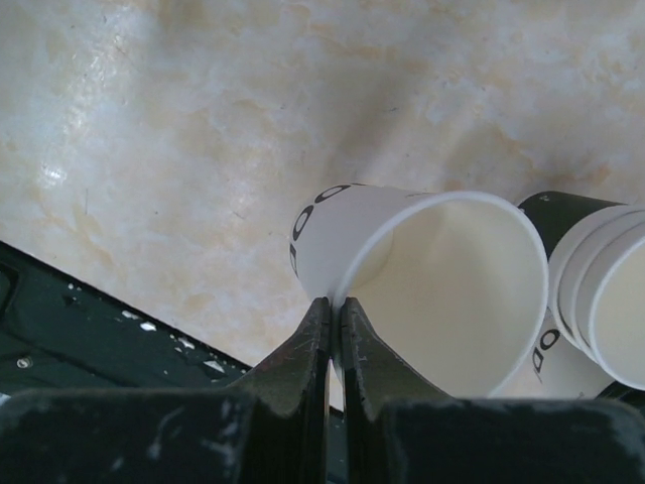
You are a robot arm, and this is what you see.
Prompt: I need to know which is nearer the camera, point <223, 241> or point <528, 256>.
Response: point <528, 256>

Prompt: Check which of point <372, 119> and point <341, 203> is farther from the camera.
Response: point <372, 119>

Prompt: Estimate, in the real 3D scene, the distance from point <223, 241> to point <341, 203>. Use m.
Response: 0.164

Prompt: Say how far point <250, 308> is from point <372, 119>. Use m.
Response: 0.171

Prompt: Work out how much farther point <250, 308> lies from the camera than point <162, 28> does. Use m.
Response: 0.060

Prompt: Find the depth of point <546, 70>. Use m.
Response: 0.294

